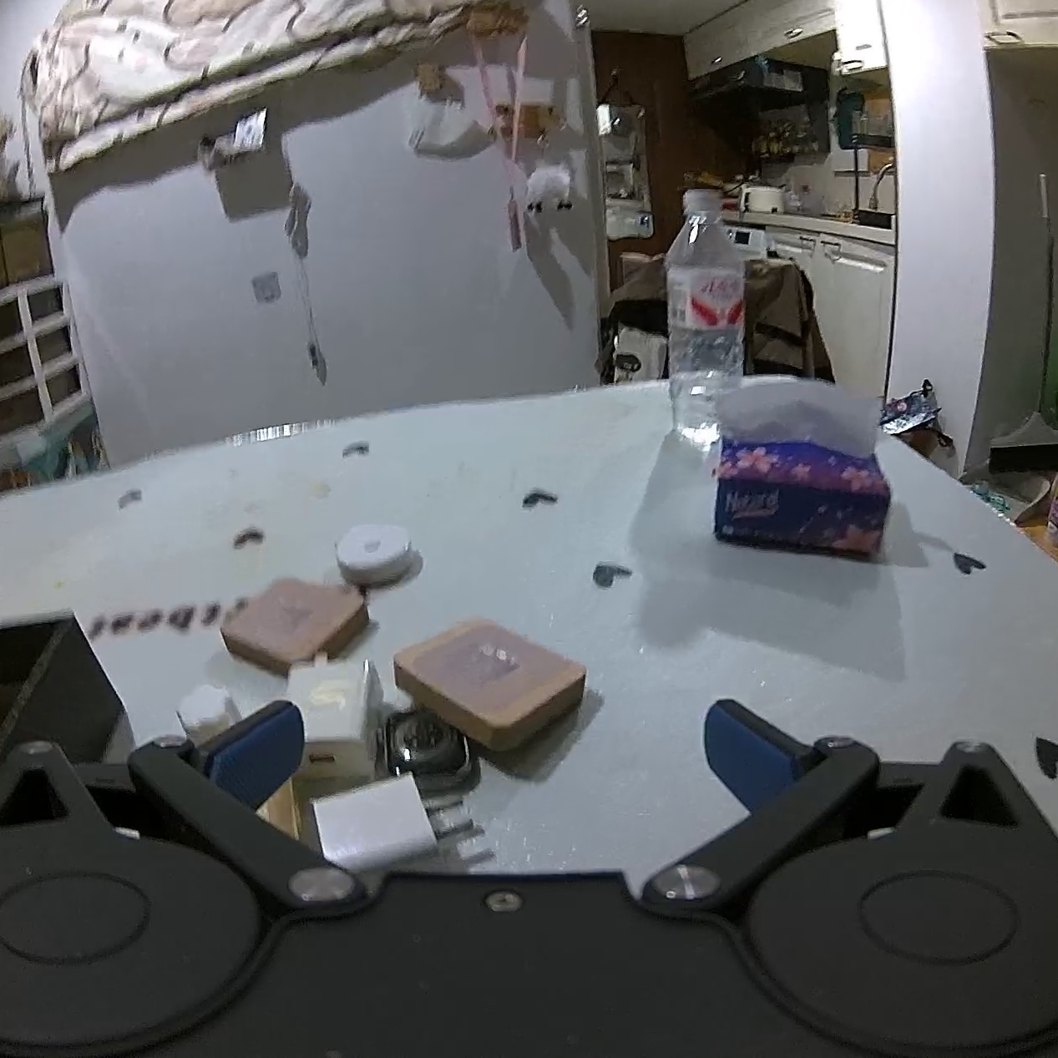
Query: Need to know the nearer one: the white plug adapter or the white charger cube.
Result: The white plug adapter.
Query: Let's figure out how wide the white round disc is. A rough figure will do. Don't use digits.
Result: Five centimetres.
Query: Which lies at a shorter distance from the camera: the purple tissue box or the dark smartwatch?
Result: The dark smartwatch.
